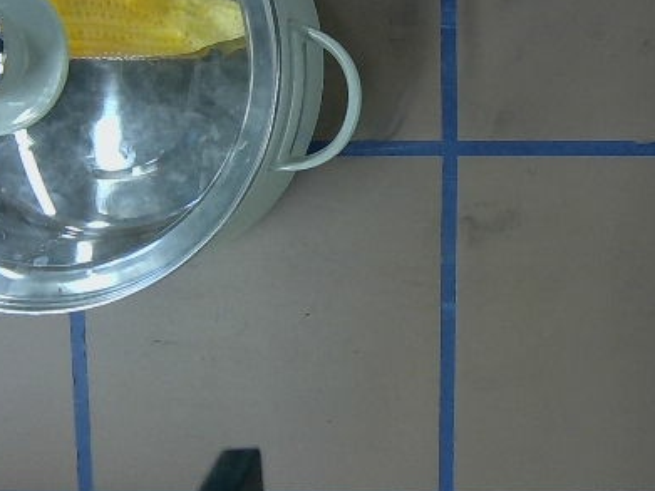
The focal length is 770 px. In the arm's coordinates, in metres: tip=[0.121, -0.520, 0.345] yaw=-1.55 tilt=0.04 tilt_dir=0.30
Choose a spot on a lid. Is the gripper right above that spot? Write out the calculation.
Lid: pixel (114, 188)
Where the gripper would land: (462, 231)
Gap right in the image ≈ -0.183 m
Gap up in the image ≈ 0.039 m
Image right, in the arm's axes = (cos(yaw), sin(yaw)) = (cos(-1.55), sin(-1.55)) = (0.021, -1.000)
Image up, in the arm's axes = (-sin(yaw), cos(yaw)) = (1.000, 0.021)
Move = gap right * image right + gap up * image up = -0.183 * (0.021, -1.000) + 0.039 * (1.000, 0.021) = (0.035, 0.184) m
Target = tip + move = (0.121, -0.520) + (0.035, 0.184) = (0.156, -0.336) m
Length of the move = sqrt(0.035^2 + 0.184^2) = 0.187 m
Lined up (within 0.02 m)? 0.187 >= 0.02, so no
